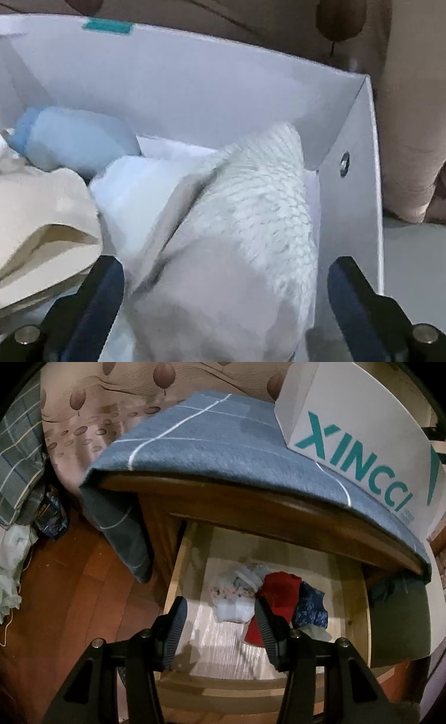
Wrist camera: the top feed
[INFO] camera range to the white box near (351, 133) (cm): 23.9
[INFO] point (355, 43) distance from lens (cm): 36.2
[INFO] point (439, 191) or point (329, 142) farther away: point (439, 191)
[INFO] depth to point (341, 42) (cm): 36.9
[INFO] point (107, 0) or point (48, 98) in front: point (48, 98)
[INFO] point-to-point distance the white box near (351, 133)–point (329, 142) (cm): 3.8
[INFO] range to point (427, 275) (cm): 30.8
